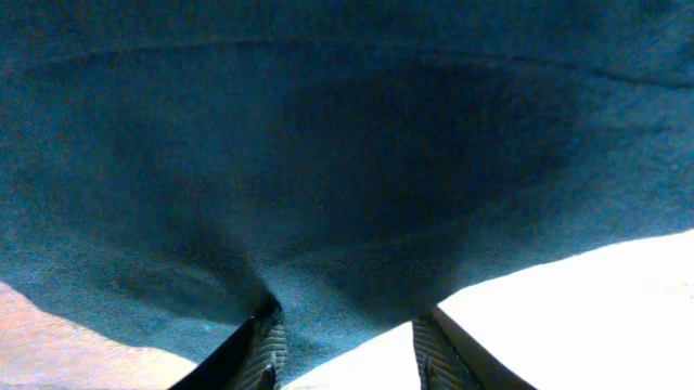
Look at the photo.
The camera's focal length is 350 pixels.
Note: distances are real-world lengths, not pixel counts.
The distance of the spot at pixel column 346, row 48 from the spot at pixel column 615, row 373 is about five inches.
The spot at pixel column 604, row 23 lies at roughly two inches from the camera.
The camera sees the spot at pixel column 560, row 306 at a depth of four inches.
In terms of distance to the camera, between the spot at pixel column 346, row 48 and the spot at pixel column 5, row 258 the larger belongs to the spot at pixel column 5, row 258.
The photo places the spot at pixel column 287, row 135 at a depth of three inches.
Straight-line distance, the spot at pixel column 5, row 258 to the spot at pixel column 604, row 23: five inches.
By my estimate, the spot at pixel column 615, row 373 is four inches from the camera.
